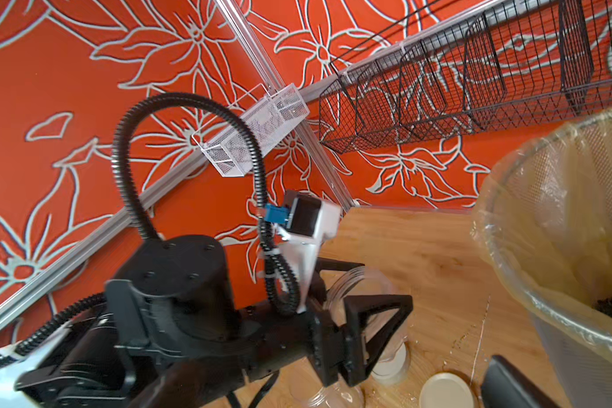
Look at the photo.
Prompt: What's the lateral misalignment of the lid at (446,400) relative to the jaws? Answer in inches. Just the number. Positive means left.
Response: -6.0

Prompt: in gripper frame, up/down to the lid at (446,400)? Answer in inches. Just the number. Use signs: + is down.
Response: +13.9

Prompt: Tell me the distance from the camera to the lid at (446,400). Answer in inches. Just the number.
Response: 17.4

